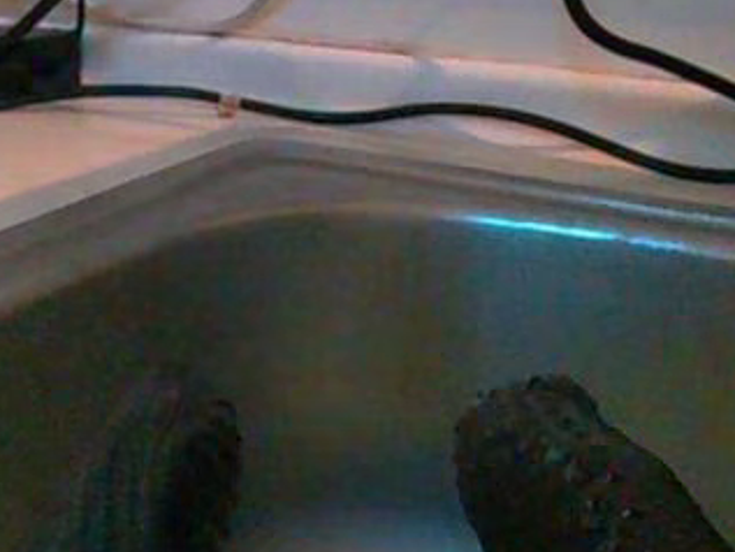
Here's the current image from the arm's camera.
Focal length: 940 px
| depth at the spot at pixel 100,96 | 0.508 metres. |
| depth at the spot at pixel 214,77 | 0.500 metres. |
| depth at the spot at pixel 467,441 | 0.102 metres. |
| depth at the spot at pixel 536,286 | 0.372 metres. |
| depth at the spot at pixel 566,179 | 0.399 metres. |
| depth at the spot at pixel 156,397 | 0.092 metres. |
